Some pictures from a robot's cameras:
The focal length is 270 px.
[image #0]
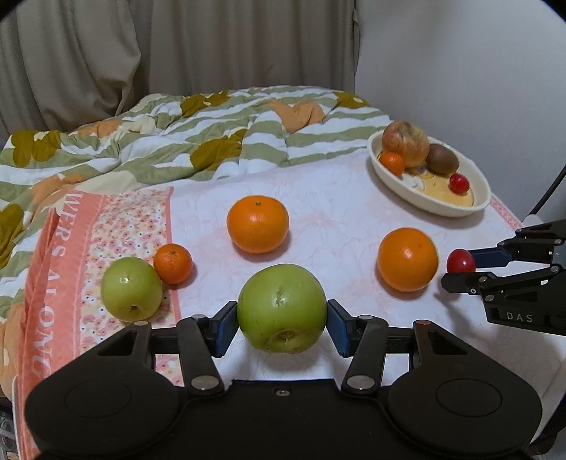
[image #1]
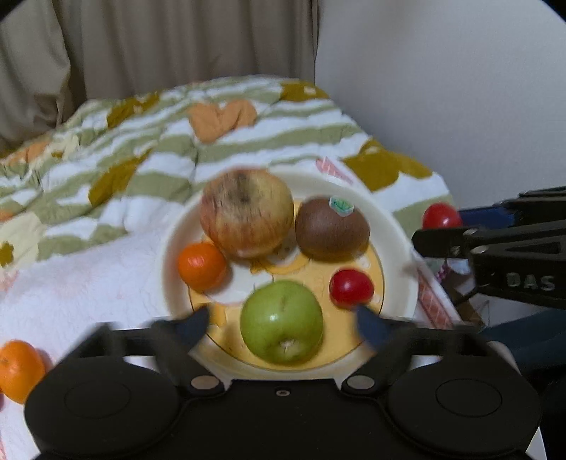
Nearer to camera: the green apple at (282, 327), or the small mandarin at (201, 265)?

the green apple

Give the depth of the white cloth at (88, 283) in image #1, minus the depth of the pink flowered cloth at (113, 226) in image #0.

-71 mm

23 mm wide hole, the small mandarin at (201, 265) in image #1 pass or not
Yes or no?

no

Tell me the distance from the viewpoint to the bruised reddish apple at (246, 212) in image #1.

~183 mm

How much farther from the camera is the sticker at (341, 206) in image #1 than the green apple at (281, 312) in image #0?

83 mm

